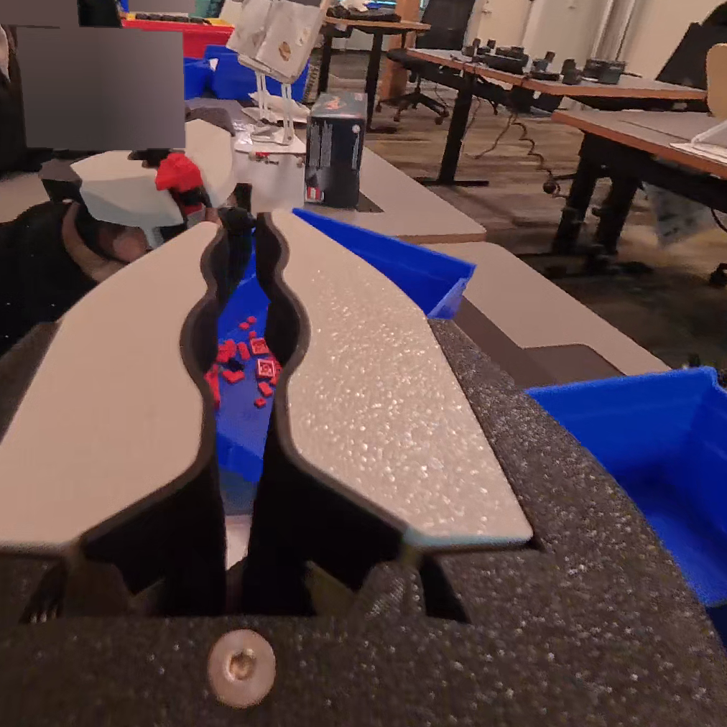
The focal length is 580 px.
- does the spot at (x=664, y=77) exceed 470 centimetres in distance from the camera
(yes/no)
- no
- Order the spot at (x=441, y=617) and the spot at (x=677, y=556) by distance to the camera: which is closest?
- the spot at (x=441, y=617)
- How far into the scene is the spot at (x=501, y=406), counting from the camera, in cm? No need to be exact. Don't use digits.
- nine centimetres
